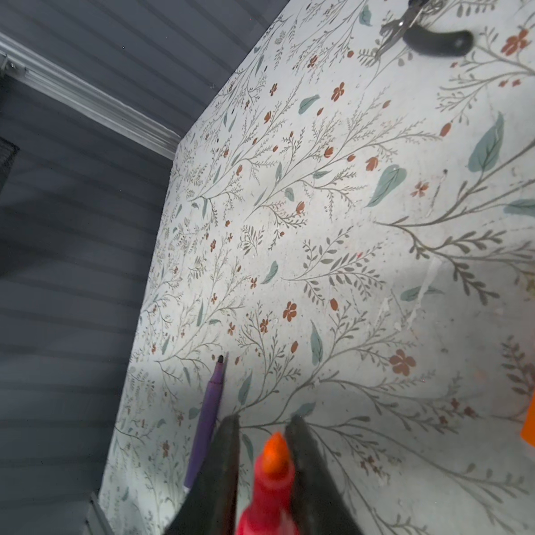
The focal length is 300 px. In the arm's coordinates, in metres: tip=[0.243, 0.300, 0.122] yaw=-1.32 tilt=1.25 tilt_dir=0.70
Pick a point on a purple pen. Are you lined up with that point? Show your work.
Purple pen: at (207, 417)
Going straight down, the gripper lands at: (430, 441)
Gap right in the picture ≈ -0.213 m
Gap up in the picture ≈ 0.028 m
Picture right, in the arm's axes = (cos(yaw), sin(yaw)) = (cos(-1.32), sin(-1.32)) = (0.248, -0.969)
Picture up, in the arm's axes = (-sin(yaw), cos(yaw)) = (0.969, 0.248)
Move = gap right × picture right + gap up × picture up = -0.213 × (0.248, -0.969) + 0.028 × (0.969, 0.248) = (-0.026, 0.213) m
Goal = tip + move = (0.243, 0.300) + (-0.026, 0.213) = (0.217, 0.513) m
Length of the move = √((-0.026)² + 0.213²) = 0.215 m
Lined up (within 0.02 m)? 0.215 ≥ 0.02, so no
